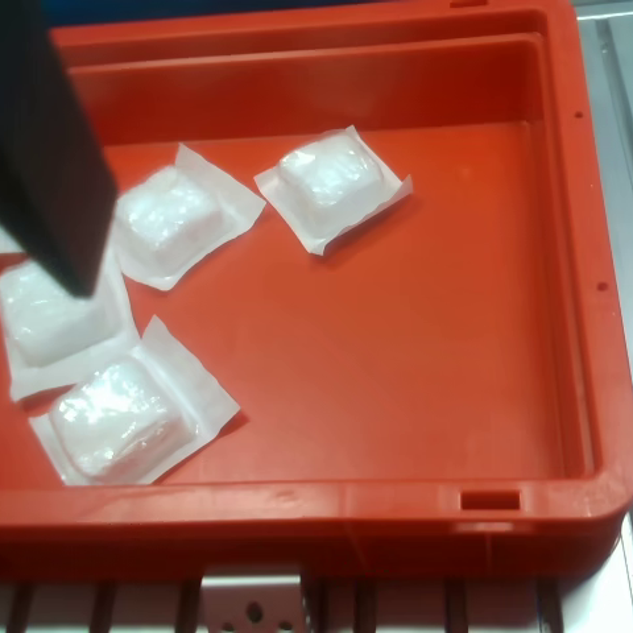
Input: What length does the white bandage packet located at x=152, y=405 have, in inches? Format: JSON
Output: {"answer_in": 3.3}
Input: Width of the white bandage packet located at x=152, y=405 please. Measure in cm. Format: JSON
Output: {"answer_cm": 5.9}
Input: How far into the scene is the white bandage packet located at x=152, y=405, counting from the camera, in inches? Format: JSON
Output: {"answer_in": 15.1}
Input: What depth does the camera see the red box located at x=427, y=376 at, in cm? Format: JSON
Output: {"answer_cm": 41.1}
